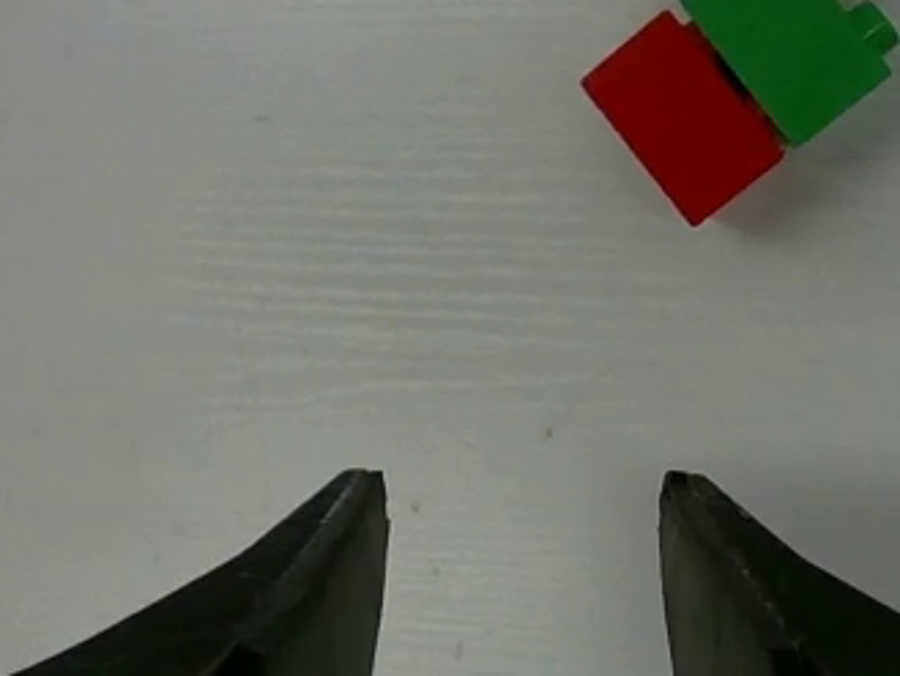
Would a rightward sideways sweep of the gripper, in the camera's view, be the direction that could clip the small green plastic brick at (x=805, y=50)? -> Yes
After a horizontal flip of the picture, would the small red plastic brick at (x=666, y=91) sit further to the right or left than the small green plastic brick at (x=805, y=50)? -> Right
